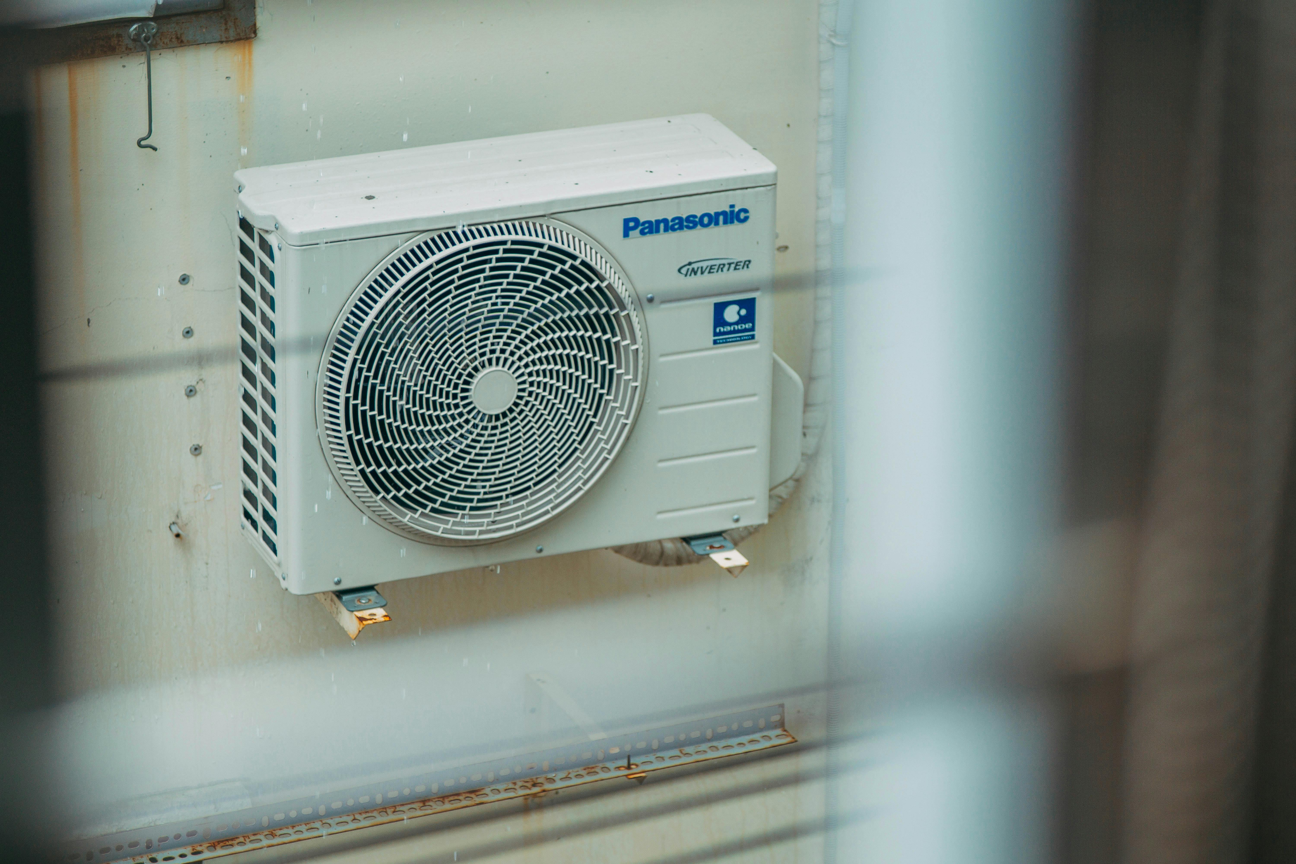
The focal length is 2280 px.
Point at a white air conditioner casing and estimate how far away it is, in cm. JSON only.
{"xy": [507, 351], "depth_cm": 318.4}
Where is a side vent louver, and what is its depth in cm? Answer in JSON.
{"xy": [257, 386], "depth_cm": 321.7}
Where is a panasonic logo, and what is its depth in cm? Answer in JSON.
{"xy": [684, 222], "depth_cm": 327.9}
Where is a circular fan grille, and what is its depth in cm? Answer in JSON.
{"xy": [481, 380], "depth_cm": 317.8}
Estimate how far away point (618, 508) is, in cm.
341.6
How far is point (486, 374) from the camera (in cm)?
317.8
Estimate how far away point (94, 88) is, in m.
3.100
